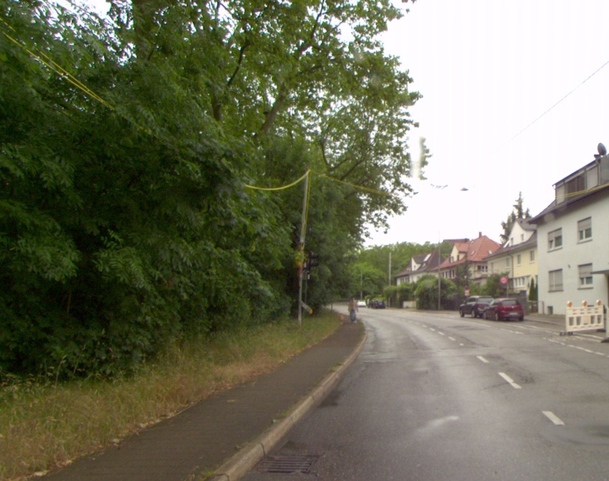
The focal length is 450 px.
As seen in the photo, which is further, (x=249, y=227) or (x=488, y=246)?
(x=488, y=246)

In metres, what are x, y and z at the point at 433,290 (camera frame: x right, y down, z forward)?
(15.72, 5.93, 53.72)

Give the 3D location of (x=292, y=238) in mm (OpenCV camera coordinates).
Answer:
(-242, -33, 16555)

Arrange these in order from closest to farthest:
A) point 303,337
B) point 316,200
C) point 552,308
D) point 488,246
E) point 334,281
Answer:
1. point 303,337
2. point 316,200
3. point 334,281
4. point 552,308
5. point 488,246

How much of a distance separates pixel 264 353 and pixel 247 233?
3748 mm

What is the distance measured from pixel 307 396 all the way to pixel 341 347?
23.5 feet

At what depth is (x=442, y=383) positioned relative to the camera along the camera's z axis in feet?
26.6

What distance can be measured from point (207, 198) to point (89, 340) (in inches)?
112

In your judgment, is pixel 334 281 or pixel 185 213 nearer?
pixel 185 213

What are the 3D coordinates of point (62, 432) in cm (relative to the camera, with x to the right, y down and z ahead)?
(-223, 188, 505)

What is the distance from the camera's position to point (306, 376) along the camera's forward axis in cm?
931

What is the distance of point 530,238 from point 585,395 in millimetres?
48029

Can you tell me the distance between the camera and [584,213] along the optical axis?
2553 centimetres

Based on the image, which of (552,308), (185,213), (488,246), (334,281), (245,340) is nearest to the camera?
(185,213)

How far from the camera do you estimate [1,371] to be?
674 centimetres

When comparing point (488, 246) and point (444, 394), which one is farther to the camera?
point (488, 246)

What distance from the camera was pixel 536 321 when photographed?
23928mm

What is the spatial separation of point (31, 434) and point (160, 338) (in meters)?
4.85

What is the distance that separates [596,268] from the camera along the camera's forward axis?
78.1 feet

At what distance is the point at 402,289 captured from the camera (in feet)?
231

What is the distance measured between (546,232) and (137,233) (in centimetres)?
3119

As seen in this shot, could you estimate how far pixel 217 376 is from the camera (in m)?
8.79

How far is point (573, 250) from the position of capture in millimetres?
26698
